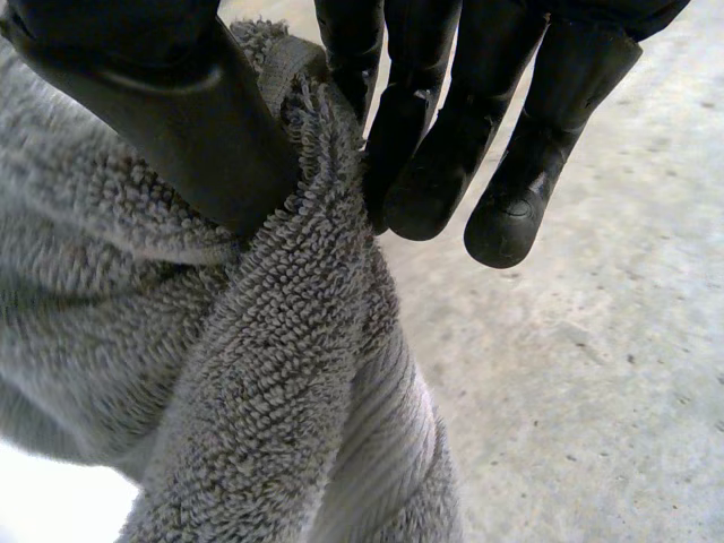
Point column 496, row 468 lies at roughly 58.2 centimetres from the camera.
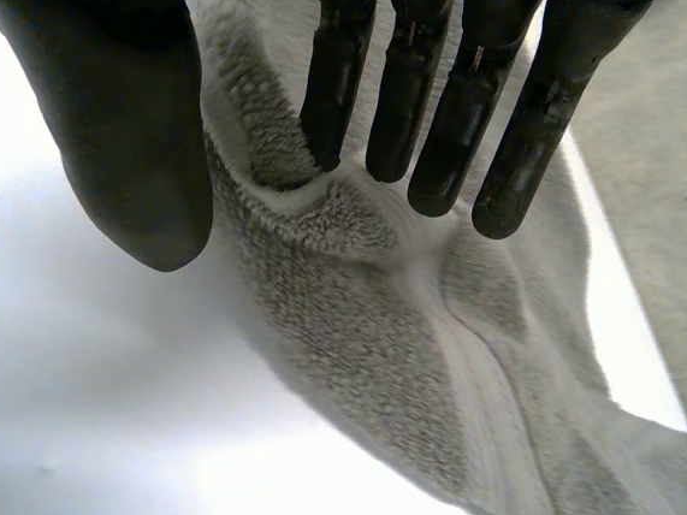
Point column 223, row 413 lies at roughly 19.5 centimetres from the camera.
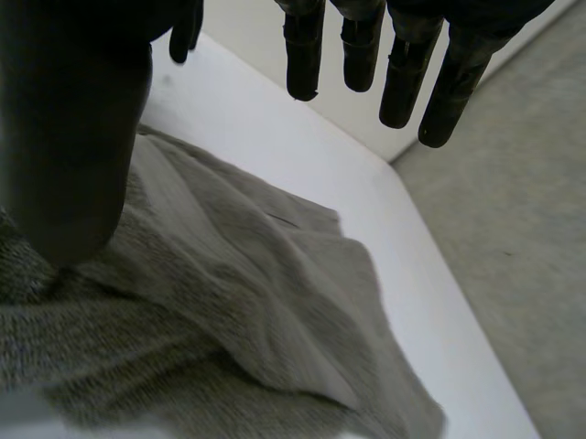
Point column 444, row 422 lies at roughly 34.4 centimetres from the camera.
